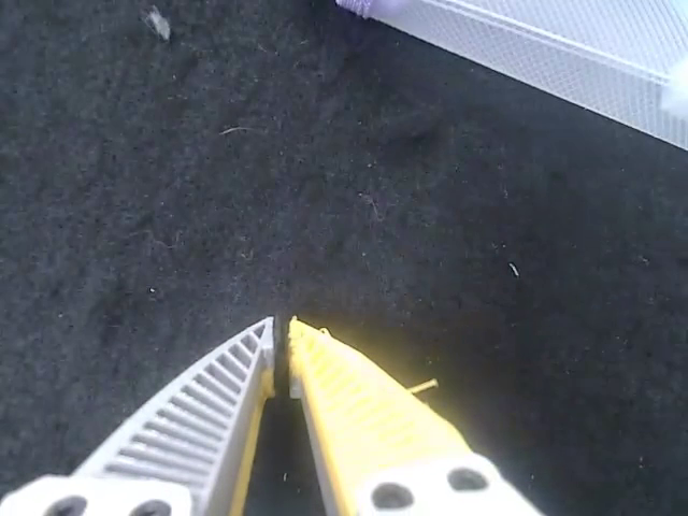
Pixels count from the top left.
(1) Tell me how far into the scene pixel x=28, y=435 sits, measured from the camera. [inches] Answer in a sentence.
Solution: Looking through the camera, pixel x=28, y=435 is about 5.6 inches away.
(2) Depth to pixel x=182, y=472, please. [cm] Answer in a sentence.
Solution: The range from the camera to pixel x=182, y=472 is 8.2 centimetres.
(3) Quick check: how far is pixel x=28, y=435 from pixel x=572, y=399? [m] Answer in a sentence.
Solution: A string stretched from pixel x=28, y=435 to pixel x=572, y=399 would measure 0.157 metres.
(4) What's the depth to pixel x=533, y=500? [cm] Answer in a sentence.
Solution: The estimated depth of pixel x=533, y=500 from the camera is 13.5 centimetres.
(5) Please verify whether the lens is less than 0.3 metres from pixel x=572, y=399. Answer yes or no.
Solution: yes
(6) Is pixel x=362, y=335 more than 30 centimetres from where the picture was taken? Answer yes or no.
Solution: no
